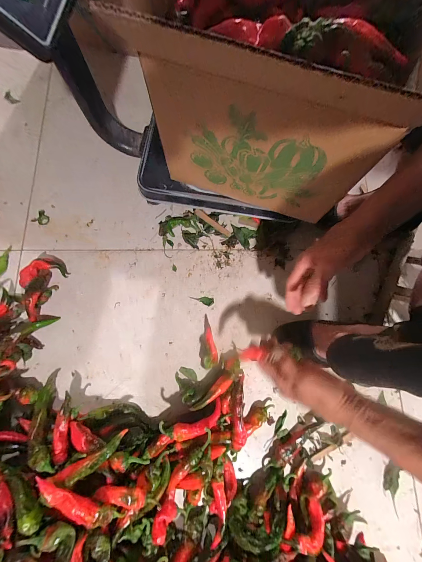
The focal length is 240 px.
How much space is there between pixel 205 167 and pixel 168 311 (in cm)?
28.3

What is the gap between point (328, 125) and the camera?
0.836 ft

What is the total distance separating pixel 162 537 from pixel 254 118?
1.955ft

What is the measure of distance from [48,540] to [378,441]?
43.6 centimetres

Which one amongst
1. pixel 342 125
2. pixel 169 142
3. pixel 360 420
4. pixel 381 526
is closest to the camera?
pixel 342 125

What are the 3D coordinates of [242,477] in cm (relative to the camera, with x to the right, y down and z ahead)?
(5.7, 36.2, 43.7)

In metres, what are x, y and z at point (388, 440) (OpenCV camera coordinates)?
(0.195, 0.176, 0.261)

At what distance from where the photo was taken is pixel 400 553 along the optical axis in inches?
16.47

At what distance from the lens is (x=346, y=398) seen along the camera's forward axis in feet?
0.97

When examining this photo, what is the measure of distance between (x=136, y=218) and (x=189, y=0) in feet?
1.13

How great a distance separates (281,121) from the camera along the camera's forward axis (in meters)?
0.27

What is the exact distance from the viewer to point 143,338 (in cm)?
48.2

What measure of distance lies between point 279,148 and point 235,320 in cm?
32.0

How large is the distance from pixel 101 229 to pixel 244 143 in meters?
0.36

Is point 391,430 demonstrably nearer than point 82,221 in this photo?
Yes

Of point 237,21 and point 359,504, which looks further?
point 359,504

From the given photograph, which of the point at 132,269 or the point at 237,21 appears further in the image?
the point at 132,269

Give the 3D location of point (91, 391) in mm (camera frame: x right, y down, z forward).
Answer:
(-231, 213, 457)

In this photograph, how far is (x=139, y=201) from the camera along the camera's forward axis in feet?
1.72

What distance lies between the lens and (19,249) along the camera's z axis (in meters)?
0.51

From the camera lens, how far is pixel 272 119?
271mm

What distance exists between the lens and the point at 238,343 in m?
0.48

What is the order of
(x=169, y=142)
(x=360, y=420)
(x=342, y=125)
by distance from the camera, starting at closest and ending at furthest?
(x=342, y=125), (x=360, y=420), (x=169, y=142)
